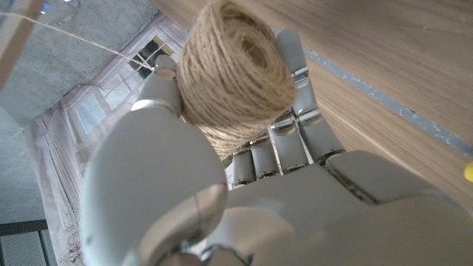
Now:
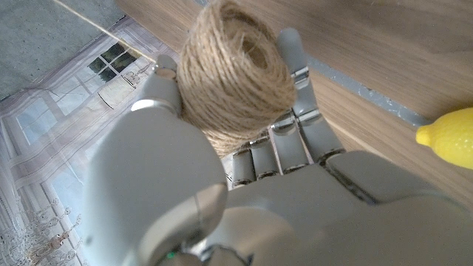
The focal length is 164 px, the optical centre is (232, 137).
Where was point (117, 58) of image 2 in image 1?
[152, 55]
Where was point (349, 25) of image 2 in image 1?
[393, 45]
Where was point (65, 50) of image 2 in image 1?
[109, 48]
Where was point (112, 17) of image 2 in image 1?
[147, 13]
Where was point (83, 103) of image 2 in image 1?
[126, 98]
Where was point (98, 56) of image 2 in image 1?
[136, 53]
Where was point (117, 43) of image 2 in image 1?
[152, 41]
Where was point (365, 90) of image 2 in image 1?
[408, 111]
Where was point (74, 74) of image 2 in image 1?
[117, 71]
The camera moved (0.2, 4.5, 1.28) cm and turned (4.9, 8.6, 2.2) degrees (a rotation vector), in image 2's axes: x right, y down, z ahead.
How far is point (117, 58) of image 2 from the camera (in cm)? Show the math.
Match in image 1: (152, 55)
Lens distortion: small, but non-square pixels can throw off triangulation
Depth by eye ≈ 71.9 cm
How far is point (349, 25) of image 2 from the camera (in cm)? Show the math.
Match in image 1: (393, 45)
Lens distortion: small, but non-square pixels can throw off triangulation
Depth by eye ≈ 20.7 cm
